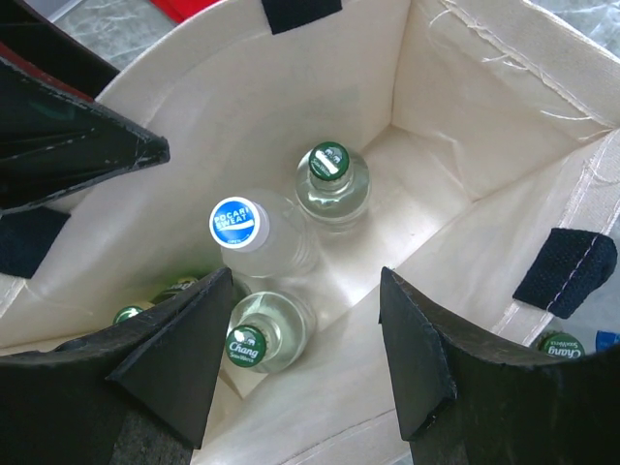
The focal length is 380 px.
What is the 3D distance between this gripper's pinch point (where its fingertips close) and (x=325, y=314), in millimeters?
265

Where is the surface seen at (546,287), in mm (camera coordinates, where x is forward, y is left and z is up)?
(151, -92, -23)

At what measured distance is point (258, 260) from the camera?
0.24 m

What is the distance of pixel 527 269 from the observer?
0.17 m

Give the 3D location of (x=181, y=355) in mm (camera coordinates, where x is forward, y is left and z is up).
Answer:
(96, 34, -32)

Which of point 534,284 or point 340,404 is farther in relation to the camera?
point 340,404

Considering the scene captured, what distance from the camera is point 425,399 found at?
3.22 inches

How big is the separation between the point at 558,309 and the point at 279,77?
18.0 centimetres

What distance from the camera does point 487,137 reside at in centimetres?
27.8

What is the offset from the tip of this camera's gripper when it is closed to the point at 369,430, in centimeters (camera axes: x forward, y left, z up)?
(1.6, -2.8, -6.9)

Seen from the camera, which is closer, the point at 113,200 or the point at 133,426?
the point at 133,426

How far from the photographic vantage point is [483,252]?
242mm

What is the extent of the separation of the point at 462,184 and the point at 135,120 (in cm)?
32.1

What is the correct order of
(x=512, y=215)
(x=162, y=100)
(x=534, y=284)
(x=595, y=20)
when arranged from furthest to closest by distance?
(x=595, y=20), (x=512, y=215), (x=162, y=100), (x=534, y=284)

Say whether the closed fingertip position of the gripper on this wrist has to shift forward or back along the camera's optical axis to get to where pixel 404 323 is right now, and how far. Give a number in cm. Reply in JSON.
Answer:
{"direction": "back", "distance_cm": 4.7}

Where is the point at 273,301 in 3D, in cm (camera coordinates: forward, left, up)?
(29.7, 3.4, -5.6)

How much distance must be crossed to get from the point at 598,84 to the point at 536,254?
77 mm

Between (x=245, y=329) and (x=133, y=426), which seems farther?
(x=245, y=329)

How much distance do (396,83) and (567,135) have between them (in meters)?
0.17

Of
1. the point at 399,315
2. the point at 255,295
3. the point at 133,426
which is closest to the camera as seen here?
the point at 133,426

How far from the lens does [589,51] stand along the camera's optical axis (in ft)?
0.52

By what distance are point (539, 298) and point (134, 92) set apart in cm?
19.2

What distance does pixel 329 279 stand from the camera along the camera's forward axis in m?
0.41

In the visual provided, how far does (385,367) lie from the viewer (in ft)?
0.73

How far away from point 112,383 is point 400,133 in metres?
0.39

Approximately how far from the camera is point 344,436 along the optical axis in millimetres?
168

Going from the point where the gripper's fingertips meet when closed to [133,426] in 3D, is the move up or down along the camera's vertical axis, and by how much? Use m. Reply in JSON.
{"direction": "down", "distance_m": 0.019}
